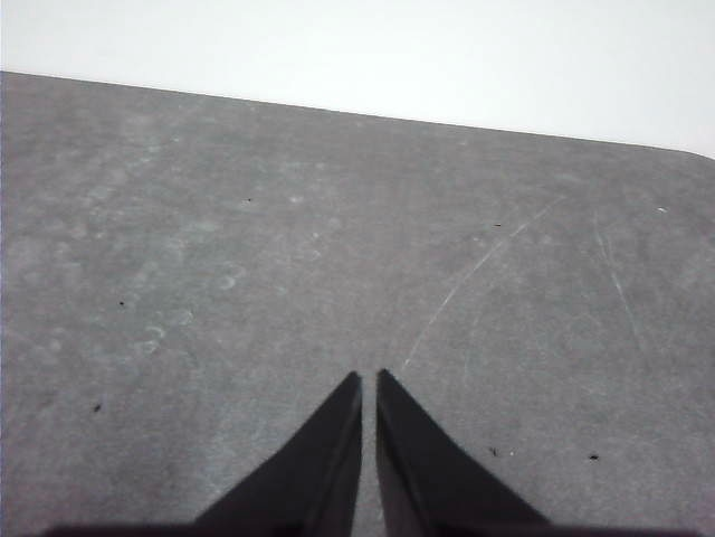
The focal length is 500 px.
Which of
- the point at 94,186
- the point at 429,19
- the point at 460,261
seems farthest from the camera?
the point at 429,19

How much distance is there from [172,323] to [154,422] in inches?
2.86

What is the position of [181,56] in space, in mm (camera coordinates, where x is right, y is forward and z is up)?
(-236, 647, 269)

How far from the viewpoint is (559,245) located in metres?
0.447

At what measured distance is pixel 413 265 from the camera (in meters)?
0.391

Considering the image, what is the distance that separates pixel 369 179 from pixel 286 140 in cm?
12.6

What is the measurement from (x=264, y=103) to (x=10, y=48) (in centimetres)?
32.3

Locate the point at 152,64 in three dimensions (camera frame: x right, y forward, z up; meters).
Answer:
(-0.275, 0.652, 0.261)

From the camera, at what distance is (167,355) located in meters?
0.281

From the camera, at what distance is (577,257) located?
43.3cm

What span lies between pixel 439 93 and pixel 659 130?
1.036 feet

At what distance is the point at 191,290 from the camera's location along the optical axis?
1.088 ft

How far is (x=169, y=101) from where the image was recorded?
63.8 centimetres

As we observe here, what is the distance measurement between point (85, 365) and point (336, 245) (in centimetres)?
19.5

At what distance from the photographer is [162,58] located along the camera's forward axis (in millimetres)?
648

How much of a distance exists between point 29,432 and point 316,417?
0.202m

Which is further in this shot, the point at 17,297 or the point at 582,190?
the point at 582,190

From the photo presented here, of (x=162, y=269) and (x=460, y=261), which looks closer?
(x=162, y=269)

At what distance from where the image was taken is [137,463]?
22.5 cm

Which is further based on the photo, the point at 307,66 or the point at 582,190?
the point at 307,66

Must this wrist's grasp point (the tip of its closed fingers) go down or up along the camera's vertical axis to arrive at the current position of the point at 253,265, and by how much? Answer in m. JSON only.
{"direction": "up", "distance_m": 0.031}

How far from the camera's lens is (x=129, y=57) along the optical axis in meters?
0.647

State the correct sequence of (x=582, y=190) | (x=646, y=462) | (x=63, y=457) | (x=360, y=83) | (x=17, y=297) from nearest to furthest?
(x=63, y=457) < (x=646, y=462) < (x=17, y=297) < (x=582, y=190) < (x=360, y=83)

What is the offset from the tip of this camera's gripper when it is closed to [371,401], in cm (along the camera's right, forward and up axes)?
(0.2, 14.9, -4.3)

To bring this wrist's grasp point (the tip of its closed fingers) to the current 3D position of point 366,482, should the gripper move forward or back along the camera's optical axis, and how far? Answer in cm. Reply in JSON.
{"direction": "forward", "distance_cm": 10.9}

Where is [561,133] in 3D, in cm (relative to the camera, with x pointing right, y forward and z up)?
(27.3, 71.0, 18.7)

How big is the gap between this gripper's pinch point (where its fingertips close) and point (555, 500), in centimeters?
16.3
